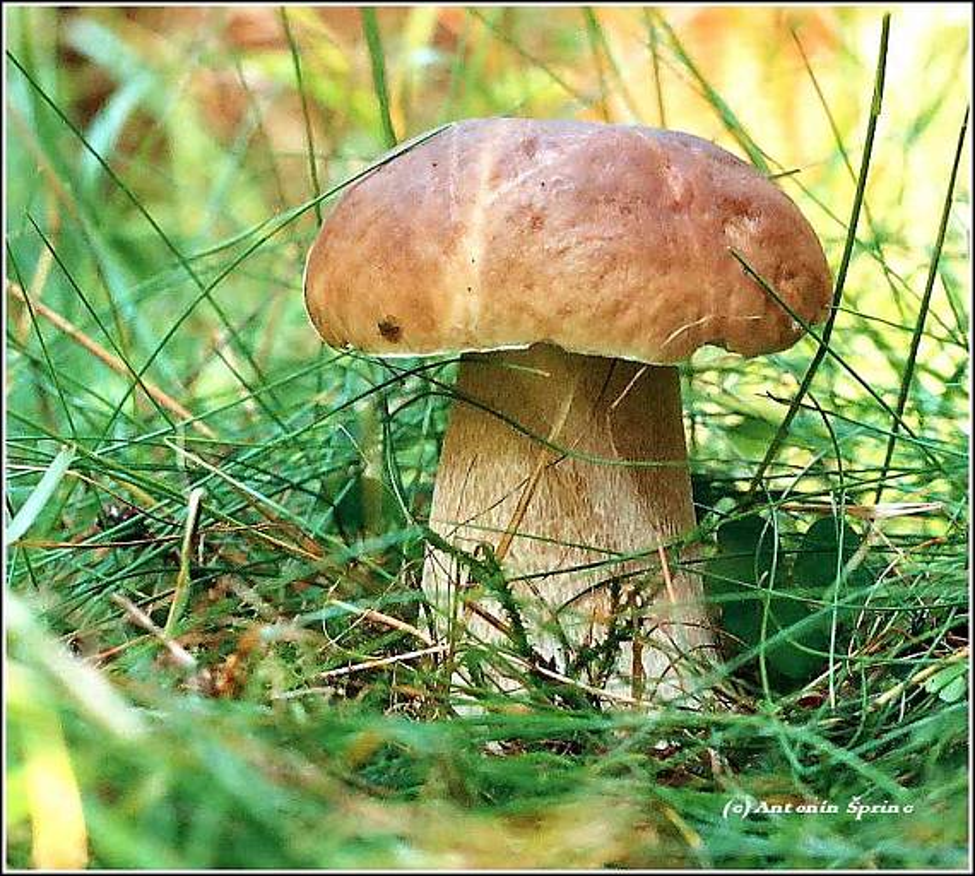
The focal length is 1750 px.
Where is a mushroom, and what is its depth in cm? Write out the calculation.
Location: (567, 370)
Endpoints: (546, 124), (592, 683)
Size in pixels = √((592 − 546)² + (683 − 124)²) = 561 px
True size ≈ 12.2 cm
Distance from the camera = focal length × true size ÷ size in pixels = 1750 × 12.2 ÷ 561 = 38.1 cm
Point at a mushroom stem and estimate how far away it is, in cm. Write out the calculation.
Location: (573, 515)
Endpoints: (515, 351), (635, 693)
Size in pixels = √((635 − 515)² + (693 − 351)²) = 362 px
True size ≈ 8.4 cm
Distance from the camera = focal length × true size ÷ size in pixels = 1750 × 8.4 ÷ 362 = 40.6 cm
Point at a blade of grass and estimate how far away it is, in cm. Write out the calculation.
Location: (844, 262)
Endpoints: (751, 495), (888, 12)
Size in pixels = √((888 − 751)² + (495 − 12)²) = 502 px
True size ≈ 10.5 cm
Distance from the camera = focal length × true size ÷ size in pixels = 1750 × 10.5 ÷ 502 = 36.6 cm
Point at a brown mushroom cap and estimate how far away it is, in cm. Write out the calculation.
Location: (567, 247)
Endpoints: (315, 247), (818, 247)
Size in pixels = 818 − 315 = 503 px
True size ≈ 10.7 cm
Distance from the camera = focal length × true size ÷ size in pixels = 1750 × 10.7 ÷ 503 = 37.2 cm
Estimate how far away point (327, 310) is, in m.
0.39
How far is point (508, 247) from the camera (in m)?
0.36
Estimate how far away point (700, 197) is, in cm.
37.5
